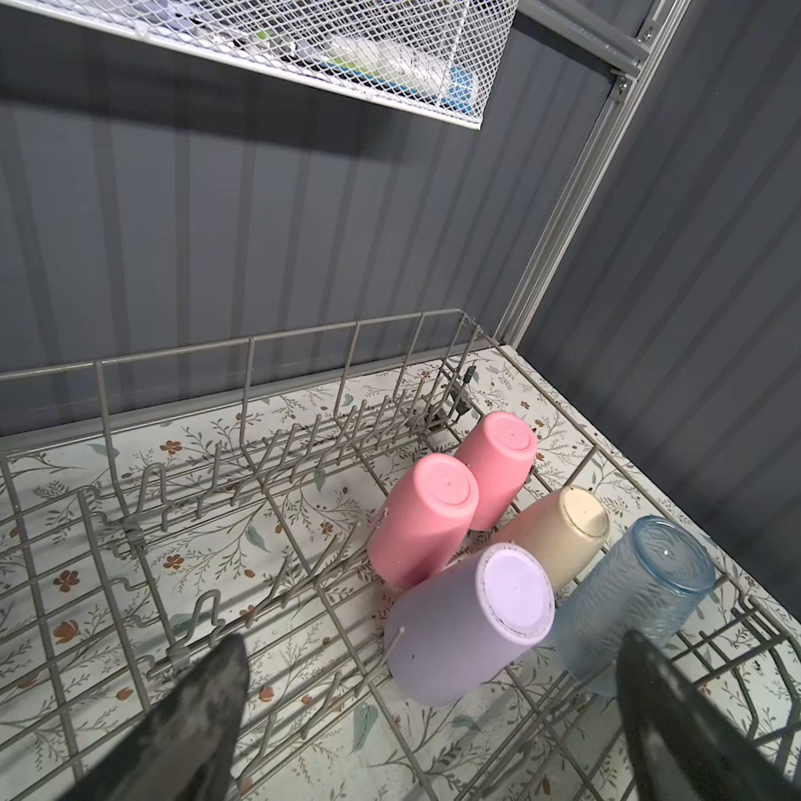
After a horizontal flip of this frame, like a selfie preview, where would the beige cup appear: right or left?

left

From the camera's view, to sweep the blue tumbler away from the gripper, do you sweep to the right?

yes

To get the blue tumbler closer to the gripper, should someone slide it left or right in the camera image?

left

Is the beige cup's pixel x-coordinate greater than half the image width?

yes

